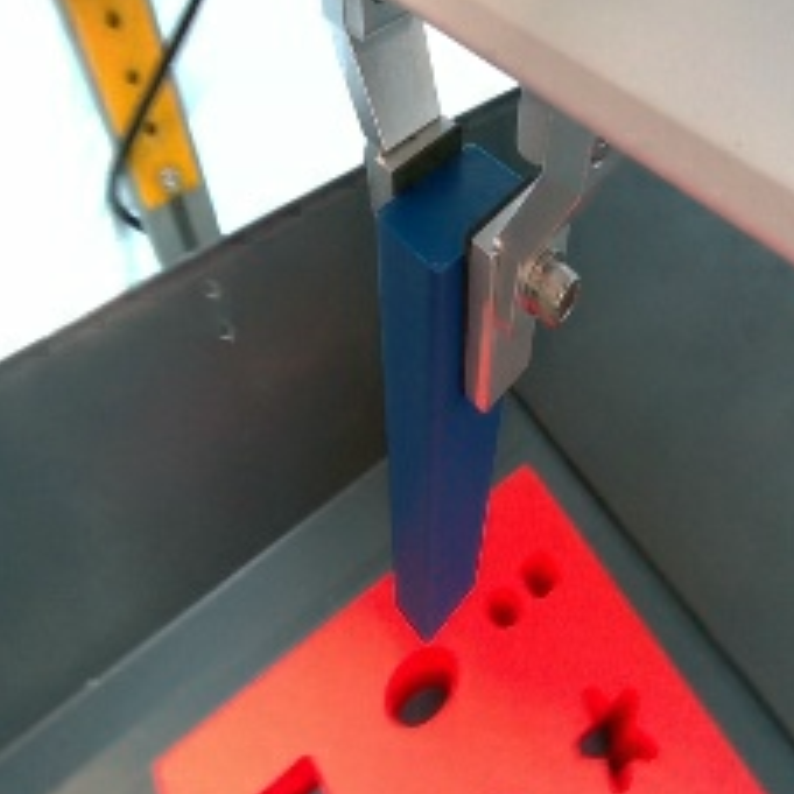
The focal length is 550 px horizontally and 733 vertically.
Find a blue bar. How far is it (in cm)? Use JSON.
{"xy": [442, 452], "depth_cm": 15.8}
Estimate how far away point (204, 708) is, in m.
0.315
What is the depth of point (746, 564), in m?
0.315
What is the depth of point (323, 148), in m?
0.359
